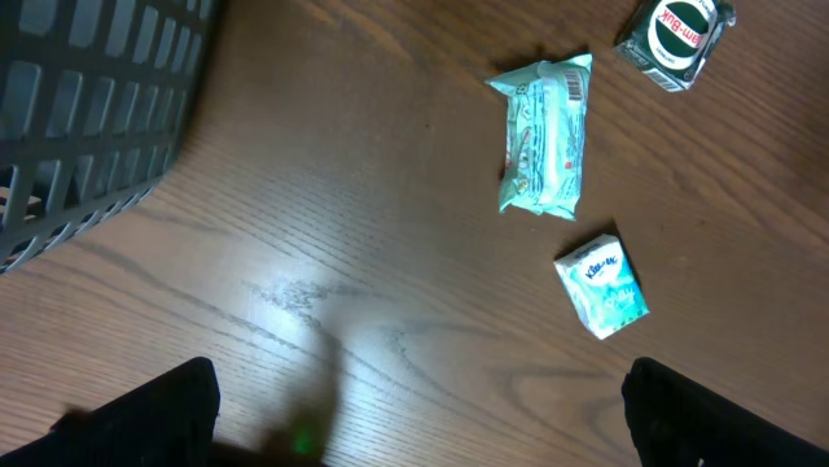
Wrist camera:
> What lateral and vertical jog brings the TCP onto the line toward the teal packet at <545, 88>?
a: 91 mm to the left and 34 mm down
b: 91 mm to the left and 34 mm up
c: 91 mm to the right and 34 mm down
d: 91 mm to the right and 34 mm up
d: 91 mm to the right and 34 mm up
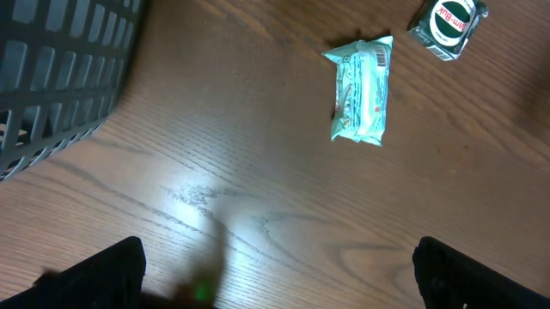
> What lateral and vertical jog brings the TCP onto the line toward the teal packet at <362, 58>?
a: 91 mm to the right and 34 mm down
b: 91 mm to the left and 34 mm up
c: 91 mm to the left and 34 mm down
d: 91 mm to the right and 34 mm up
d: 91 mm to the right and 34 mm up
